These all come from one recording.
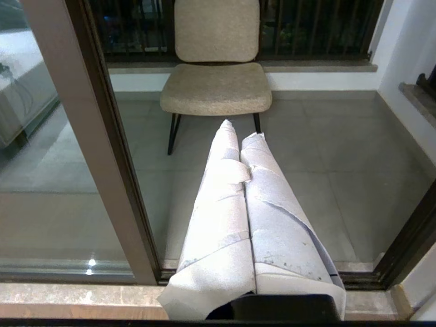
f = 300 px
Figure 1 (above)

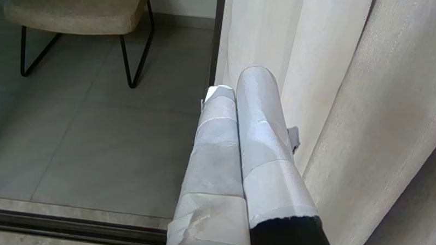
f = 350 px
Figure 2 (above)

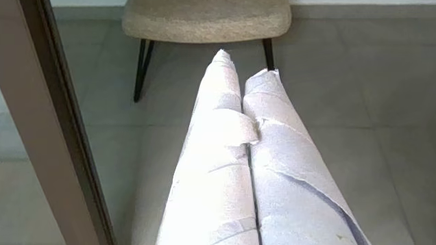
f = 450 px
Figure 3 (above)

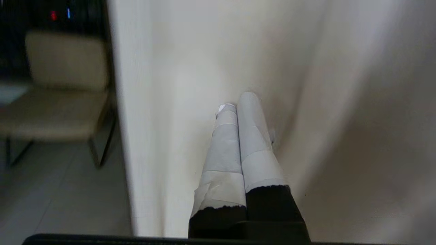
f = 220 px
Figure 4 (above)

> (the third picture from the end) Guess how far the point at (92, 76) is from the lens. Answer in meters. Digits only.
1.87
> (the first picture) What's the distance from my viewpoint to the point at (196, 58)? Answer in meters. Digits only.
1.98
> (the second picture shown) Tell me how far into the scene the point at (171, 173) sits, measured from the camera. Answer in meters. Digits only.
1.48
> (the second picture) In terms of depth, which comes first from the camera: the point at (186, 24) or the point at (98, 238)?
point at (98, 238)
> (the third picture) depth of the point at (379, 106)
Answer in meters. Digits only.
1.82
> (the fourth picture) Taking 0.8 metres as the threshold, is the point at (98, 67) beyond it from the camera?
Yes
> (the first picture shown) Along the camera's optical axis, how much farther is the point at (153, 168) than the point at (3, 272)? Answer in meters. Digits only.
0.58
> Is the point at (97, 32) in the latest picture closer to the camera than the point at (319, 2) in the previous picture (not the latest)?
Yes
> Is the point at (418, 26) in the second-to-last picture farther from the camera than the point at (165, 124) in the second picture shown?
Yes
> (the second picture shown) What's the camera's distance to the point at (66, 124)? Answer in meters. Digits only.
1.62
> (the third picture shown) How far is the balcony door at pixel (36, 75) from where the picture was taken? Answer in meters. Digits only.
0.69
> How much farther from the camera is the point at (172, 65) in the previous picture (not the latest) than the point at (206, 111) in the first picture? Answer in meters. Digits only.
0.41
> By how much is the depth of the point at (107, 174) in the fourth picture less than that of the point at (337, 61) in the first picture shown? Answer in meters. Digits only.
0.52
